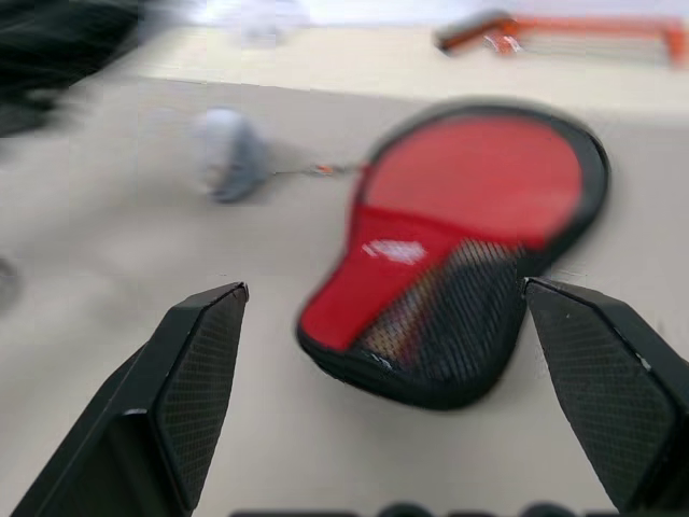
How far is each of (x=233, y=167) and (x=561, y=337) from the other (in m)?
0.296

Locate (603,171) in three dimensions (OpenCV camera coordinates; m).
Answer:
(0.192, -0.063, 0.305)

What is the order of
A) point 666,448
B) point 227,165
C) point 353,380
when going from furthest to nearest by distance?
point 227,165 → point 353,380 → point 666,448

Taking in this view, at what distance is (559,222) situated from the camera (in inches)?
11.04

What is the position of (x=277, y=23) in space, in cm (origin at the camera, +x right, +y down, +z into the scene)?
(-9.9, -37.7, 67.3)

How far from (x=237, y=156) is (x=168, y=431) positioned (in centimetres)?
30.0

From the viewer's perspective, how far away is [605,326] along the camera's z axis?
2.89 inches

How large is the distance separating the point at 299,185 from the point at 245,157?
0.051 metres

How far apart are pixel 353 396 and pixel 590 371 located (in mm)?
172

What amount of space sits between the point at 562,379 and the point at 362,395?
0.160 m

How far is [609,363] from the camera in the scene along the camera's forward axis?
72 millimetres

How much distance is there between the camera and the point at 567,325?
86 mm

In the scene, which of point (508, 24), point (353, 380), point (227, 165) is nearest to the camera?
point (353, 380)

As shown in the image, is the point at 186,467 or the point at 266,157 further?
the point at 266,157

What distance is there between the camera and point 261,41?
658 mm

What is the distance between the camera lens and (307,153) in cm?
39.4

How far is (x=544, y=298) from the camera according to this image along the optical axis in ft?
0.316

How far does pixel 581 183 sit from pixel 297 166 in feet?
0.749

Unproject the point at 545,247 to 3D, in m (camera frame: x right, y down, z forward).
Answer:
(0.131, -0.007, 0.269)

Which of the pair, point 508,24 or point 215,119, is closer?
point 215,119

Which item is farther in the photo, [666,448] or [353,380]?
[353,380]

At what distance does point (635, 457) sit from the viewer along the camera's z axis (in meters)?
0.066

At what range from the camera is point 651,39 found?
1.426 feet
